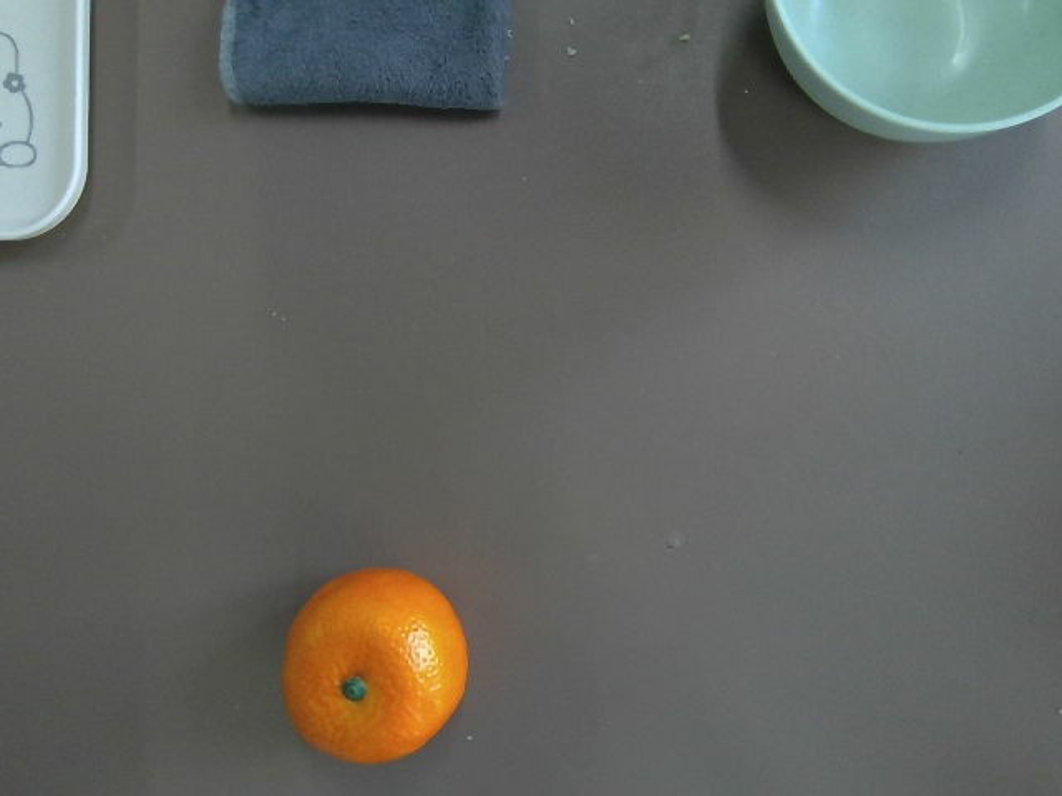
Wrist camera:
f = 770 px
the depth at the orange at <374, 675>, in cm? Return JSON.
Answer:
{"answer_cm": 28.4}
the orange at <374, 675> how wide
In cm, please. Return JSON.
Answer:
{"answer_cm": 7.0}
